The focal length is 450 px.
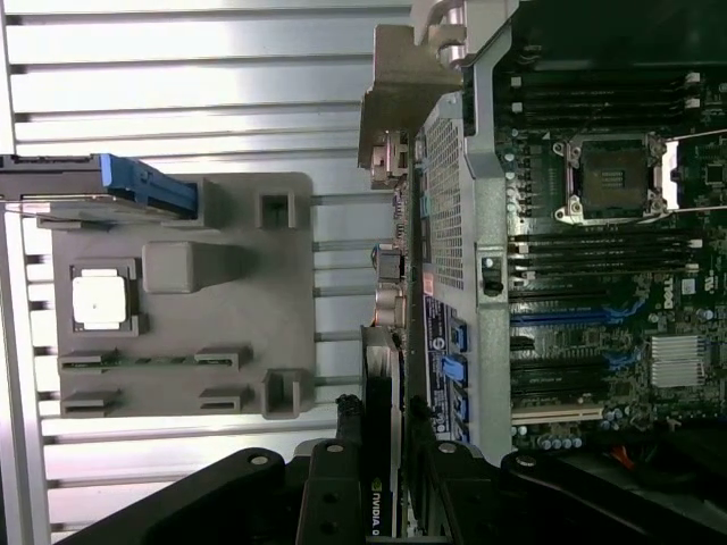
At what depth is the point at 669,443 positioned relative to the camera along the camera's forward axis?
353 millimetres

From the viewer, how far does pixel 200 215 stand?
1.115 feet

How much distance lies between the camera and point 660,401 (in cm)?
38.9

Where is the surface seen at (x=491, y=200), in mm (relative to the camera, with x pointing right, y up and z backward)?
(64, 39, -224)

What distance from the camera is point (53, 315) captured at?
0.385 m

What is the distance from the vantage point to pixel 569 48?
33.2cm

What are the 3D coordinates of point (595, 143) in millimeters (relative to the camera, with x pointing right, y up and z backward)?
(196, 113, -373)

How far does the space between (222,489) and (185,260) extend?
173 millimetres

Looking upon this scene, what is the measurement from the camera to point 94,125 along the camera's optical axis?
1.246ft

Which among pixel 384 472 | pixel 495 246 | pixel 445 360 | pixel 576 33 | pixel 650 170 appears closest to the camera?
pixel 384 472

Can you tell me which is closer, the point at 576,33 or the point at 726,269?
the point at 576,33

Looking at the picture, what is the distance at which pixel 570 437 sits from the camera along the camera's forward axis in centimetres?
38.4

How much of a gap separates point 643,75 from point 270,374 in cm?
39.8

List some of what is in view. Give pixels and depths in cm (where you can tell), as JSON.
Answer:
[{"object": "grey parts holder", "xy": [183, 294]}, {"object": "gpu", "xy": [381, 385], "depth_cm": 14.1}, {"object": "open computer case", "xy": [483, 226], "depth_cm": 22.4}, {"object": "narrow green memory stick", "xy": [155, 361], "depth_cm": 36.8}, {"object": "motherboard", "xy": [602, 261], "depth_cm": 37.9}, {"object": "hard drive", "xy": [80, 183], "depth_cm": 22.7}]

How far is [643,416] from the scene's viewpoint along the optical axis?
15.33 inches

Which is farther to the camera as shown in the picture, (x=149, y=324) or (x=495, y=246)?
(x=149, y=324)

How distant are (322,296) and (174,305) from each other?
0.414ft

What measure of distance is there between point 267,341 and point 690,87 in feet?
1.341
